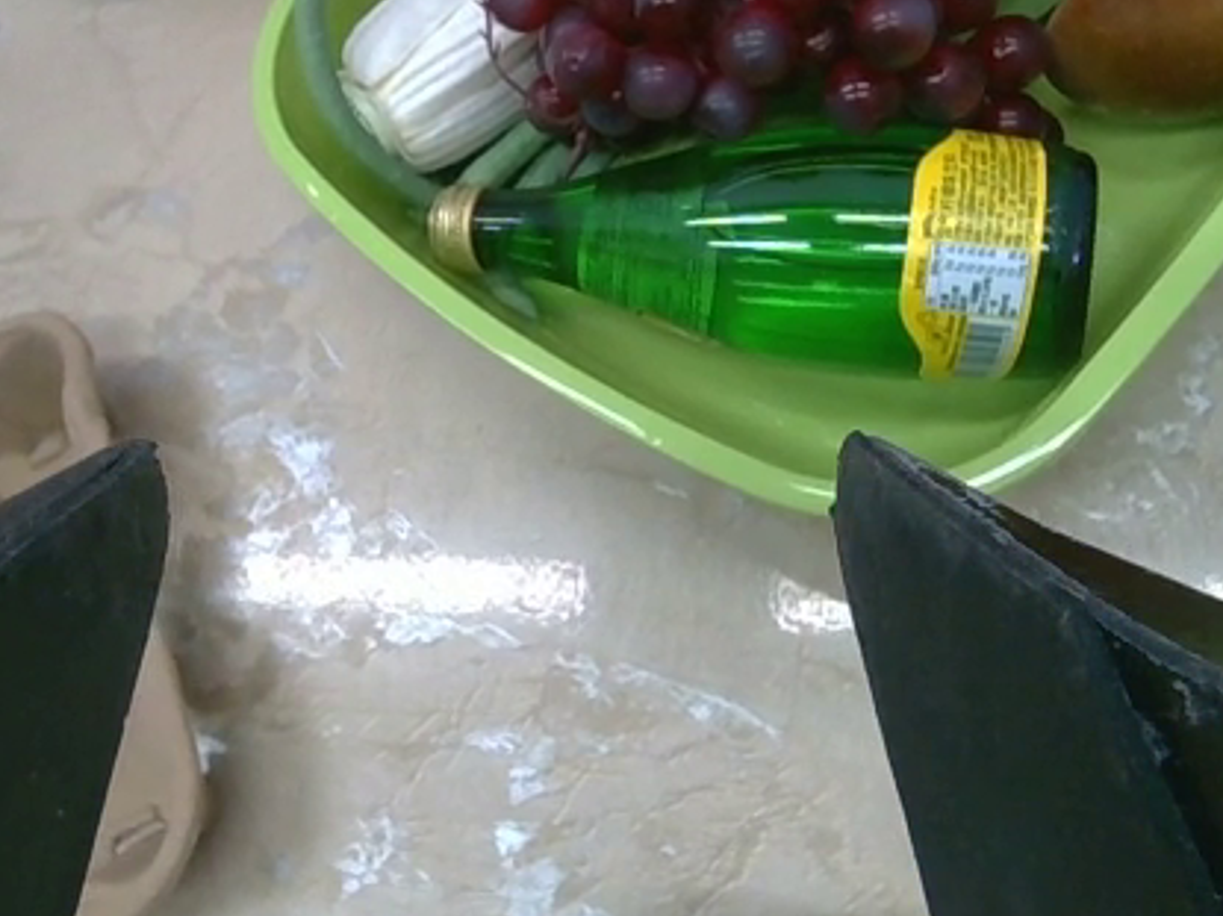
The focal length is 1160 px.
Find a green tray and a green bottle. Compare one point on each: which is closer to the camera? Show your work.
Green tray: pixel (750, 422), depth ≈ 34.6 cm
Green bottle: pixel (912, 248), depth ≈ 28.6 cm
Comparison: 28.6 < 34.6
Closer to the camera: green bottle
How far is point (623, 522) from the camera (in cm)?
35.8
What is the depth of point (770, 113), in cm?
30.9
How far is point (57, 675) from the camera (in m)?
0.113
